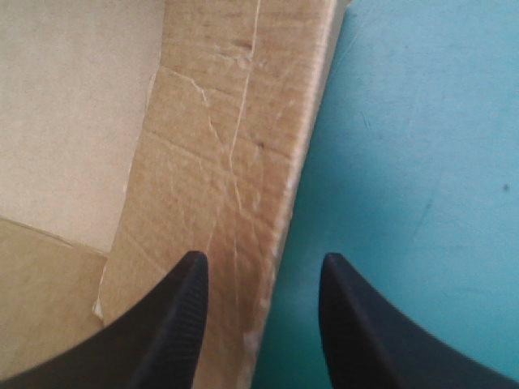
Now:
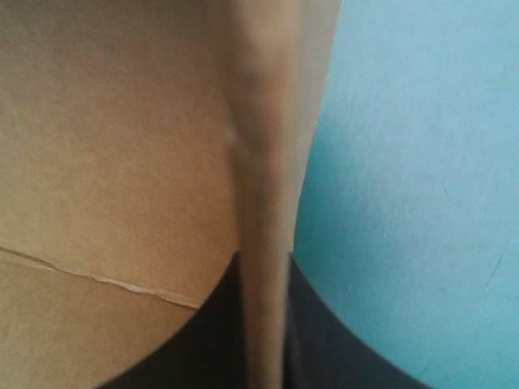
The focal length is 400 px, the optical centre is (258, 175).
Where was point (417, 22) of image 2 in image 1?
out of view
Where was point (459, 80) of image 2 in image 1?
out of view
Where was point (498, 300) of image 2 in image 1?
[417, 237]
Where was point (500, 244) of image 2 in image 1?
[419, 172]
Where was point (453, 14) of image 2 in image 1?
out of view
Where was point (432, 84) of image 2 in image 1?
out of view
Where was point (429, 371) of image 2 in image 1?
hidden
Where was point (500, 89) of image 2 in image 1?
out of view
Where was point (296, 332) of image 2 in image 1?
on the gripper
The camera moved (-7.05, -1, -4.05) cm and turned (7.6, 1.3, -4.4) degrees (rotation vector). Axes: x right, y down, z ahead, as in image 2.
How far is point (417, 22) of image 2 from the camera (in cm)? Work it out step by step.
Match in image 1: out of view, so can't triangulate
Depth by eye ~ 26.8 cm
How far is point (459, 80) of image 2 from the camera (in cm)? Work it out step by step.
Match in image 1: out of view, so can't triangulate
Depth by eye ~ 25.8 cm
